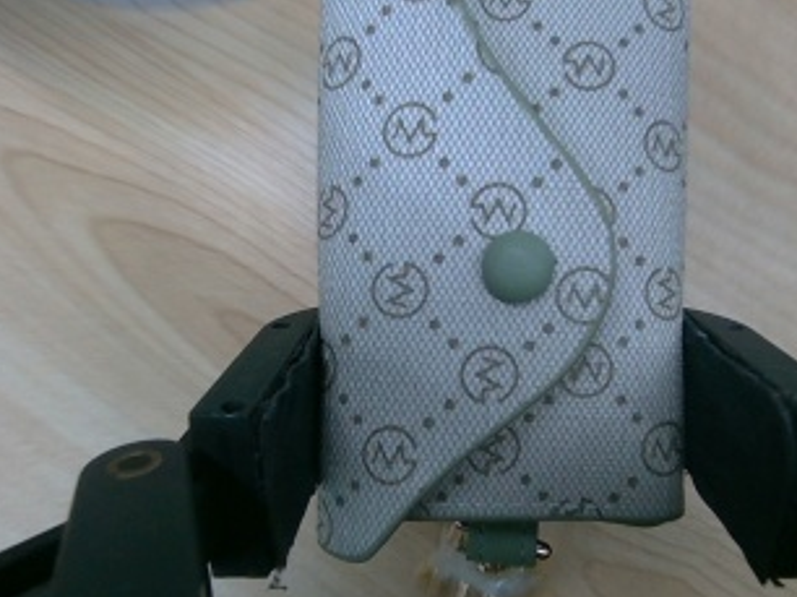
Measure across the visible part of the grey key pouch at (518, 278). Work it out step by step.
Physical size ≈ 5.5 cm
Endpoints: (321, 278), (681, 278)
Size in the image = 681 − 321 = 360 px
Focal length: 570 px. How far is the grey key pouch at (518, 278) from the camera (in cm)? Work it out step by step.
Distance from the camera = focal length × physical size ÷ size in the image = 570 × 5.5 ÷ 360 = 8.7 cm
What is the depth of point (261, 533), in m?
0.069
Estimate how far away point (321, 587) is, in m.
0.137
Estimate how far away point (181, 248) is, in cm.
14.2
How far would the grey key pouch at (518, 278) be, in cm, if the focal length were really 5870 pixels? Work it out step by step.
Distance from the camera = focal length × physical size ÷ size in the image = 5870 × 5.5 ÷ 360 = 89.7 cm
